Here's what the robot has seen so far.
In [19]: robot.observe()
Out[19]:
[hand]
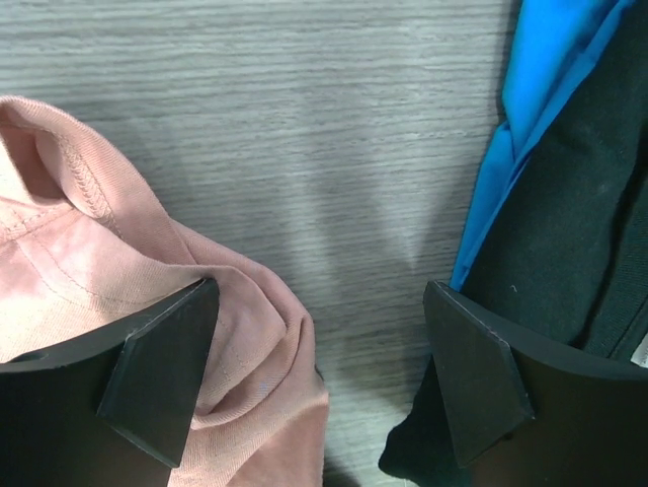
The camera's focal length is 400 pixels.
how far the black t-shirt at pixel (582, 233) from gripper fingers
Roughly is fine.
Around 9 cm
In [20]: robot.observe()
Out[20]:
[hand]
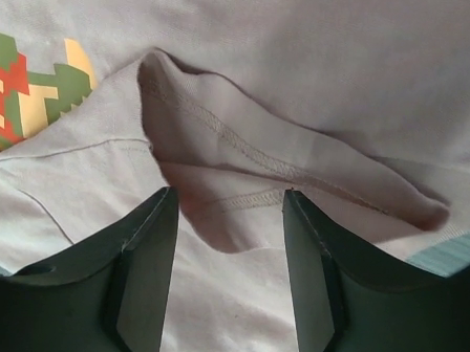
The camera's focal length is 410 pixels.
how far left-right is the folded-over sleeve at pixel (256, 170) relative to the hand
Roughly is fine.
Right: 1 cm
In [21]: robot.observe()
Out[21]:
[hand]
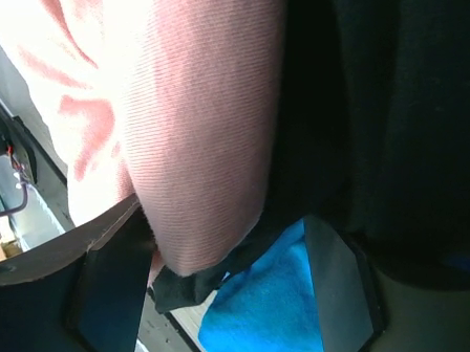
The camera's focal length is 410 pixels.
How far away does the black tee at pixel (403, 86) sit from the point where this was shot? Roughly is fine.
Around 7 cm
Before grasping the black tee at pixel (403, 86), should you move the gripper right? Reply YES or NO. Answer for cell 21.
YES
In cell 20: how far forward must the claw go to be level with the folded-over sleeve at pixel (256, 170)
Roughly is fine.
Around 2 cm
